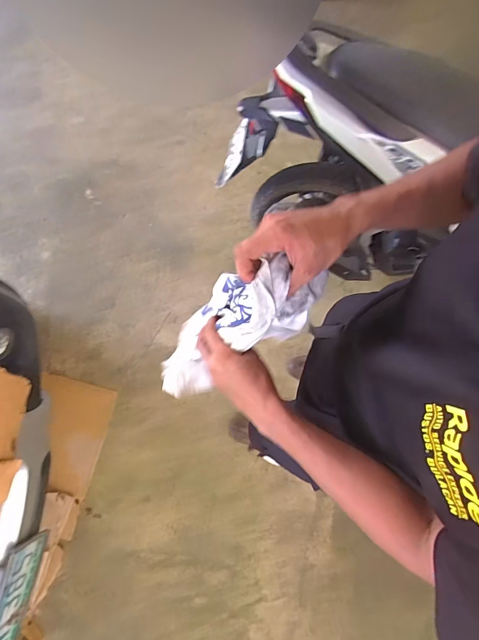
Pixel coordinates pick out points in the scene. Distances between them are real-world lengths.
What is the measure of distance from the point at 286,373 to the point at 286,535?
647 millimetres

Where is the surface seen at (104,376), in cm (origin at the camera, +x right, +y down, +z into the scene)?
(-59.0, 24.5, 153.3)

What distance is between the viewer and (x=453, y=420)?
277 millimetres

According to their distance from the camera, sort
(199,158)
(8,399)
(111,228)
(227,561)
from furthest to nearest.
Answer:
(199,158) > (111,228) > (227,561) > (8,399)

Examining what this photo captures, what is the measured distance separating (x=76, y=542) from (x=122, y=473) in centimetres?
32.0

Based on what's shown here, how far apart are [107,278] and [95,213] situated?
0.328 m

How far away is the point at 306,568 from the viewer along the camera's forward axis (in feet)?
4.585

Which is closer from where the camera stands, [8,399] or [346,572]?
[8,399]

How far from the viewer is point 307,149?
1757mm

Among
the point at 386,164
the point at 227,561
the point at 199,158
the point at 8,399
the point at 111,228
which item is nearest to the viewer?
the point at 8,399

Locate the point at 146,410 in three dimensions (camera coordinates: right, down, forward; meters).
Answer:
(-0.391, 0.379, 1.474)

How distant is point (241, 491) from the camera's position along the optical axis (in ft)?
4.716

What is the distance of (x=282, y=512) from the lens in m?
1.429

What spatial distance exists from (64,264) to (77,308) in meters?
0.207

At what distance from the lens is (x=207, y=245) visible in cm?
168.9

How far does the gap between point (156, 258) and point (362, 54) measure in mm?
1081

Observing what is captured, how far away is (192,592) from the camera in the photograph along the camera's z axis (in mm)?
1340

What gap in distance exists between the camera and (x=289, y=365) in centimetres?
149.9

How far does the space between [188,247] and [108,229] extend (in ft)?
1.235

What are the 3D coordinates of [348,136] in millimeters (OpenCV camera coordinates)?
(301, -506, 968)

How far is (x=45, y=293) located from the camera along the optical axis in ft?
4.700

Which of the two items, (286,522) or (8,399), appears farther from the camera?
(286,522)
